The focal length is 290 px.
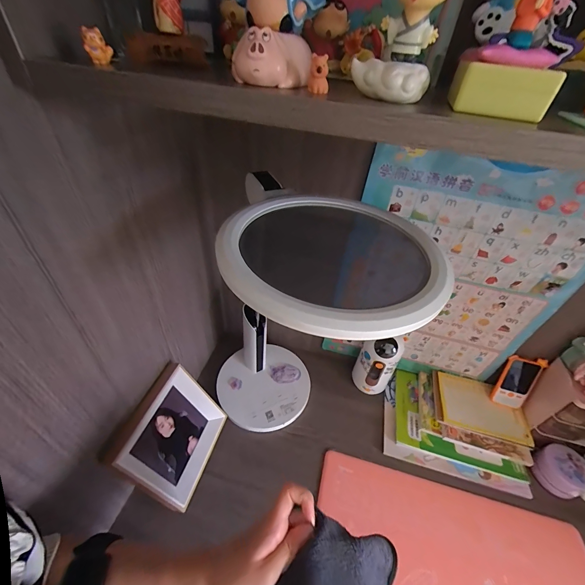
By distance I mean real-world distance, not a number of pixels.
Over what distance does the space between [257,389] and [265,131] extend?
20.39 inches

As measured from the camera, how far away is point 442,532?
0.505 metres

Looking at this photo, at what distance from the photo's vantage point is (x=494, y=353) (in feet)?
2.017

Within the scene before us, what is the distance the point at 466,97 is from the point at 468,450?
2.149ft

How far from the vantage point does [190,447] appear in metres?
0.541

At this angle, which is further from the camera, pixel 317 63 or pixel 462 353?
pixel 462 353

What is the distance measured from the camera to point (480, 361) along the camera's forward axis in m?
0.639

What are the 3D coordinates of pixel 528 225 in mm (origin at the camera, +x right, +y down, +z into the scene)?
(358, -102, 440)

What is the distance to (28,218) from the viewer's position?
252mm

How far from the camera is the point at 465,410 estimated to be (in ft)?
2.067

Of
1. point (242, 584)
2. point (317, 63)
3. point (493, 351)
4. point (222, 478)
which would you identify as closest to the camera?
point (317, 63)

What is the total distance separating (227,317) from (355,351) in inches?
13.11

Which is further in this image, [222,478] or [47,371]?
[222,478]

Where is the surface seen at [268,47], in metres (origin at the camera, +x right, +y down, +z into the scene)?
(-0.015, -0.156, 0.185)

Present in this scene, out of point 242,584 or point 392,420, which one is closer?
point 242,584

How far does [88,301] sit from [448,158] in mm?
511

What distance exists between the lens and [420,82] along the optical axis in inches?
7.21

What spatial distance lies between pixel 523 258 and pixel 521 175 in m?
0.140

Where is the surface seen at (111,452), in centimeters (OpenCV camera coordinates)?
(-25.8, 22.9, 41.4)

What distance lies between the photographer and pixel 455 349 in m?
0.635

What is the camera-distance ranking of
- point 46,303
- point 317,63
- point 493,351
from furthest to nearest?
point 493,351 > point 46,303 > point 317,63

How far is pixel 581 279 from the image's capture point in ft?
1.556

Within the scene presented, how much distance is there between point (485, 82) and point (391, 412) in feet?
2.088
